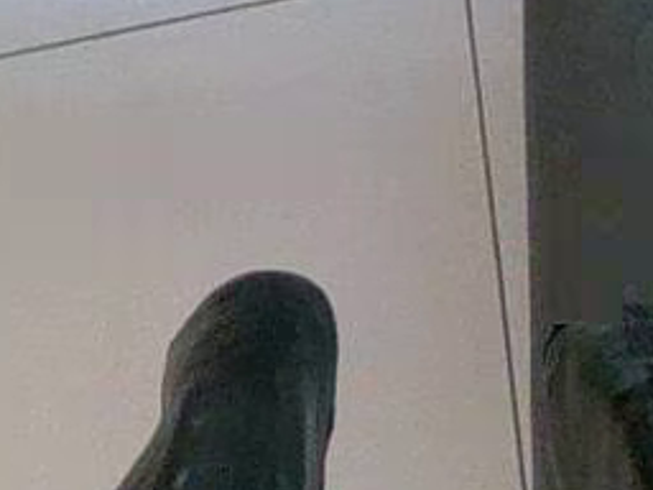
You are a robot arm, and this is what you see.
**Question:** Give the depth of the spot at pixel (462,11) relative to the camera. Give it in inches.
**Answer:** Roughly 35.4 in.

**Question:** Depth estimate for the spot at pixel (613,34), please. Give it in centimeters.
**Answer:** Estimated at 45.2 cm.

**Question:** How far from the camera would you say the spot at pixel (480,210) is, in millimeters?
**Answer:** About 827 mm.

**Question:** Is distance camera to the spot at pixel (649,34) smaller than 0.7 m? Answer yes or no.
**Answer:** Yes

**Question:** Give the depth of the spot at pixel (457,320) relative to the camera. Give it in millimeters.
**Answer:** 800 mm, roughly.

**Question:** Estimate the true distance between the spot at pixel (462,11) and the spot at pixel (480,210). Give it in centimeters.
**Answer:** Around 19.1 cm, point to point.

